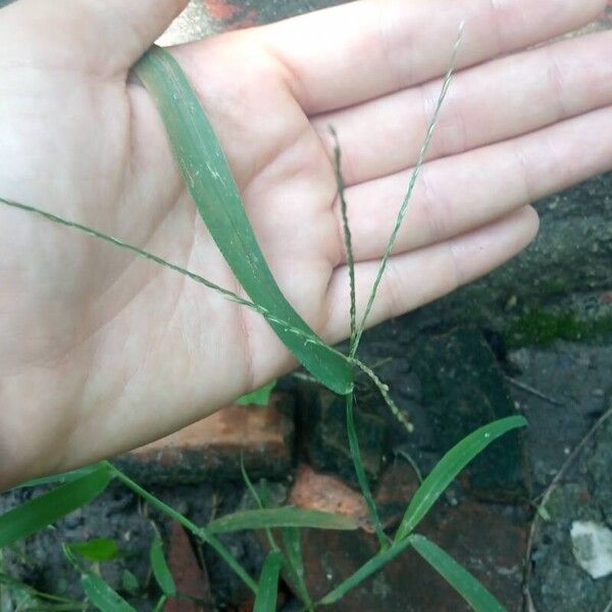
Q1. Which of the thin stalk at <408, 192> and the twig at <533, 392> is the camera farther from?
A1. The twig, by depth.

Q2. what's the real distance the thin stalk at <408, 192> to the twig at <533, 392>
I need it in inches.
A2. I get 8.6 inches.

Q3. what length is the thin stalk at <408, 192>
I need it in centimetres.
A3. 10.7 centimetres end to end.

